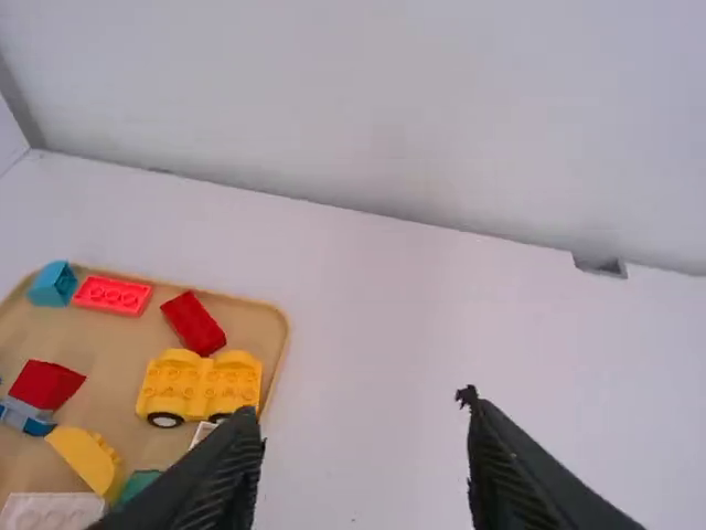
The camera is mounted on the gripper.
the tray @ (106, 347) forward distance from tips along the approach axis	24.8 cm
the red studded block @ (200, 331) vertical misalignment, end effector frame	Down by 15.0 cm
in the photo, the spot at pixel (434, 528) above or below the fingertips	Below
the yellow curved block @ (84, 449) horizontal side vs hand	Left
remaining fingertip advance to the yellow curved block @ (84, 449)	14.6 cm
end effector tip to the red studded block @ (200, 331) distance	33.0 cm
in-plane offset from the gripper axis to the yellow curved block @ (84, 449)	Left by 19.9 cm; down by 17.6 cm
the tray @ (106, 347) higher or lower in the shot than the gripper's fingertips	Higher
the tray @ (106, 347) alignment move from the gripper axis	Left by 23.4 cm; down by 16.2 cm
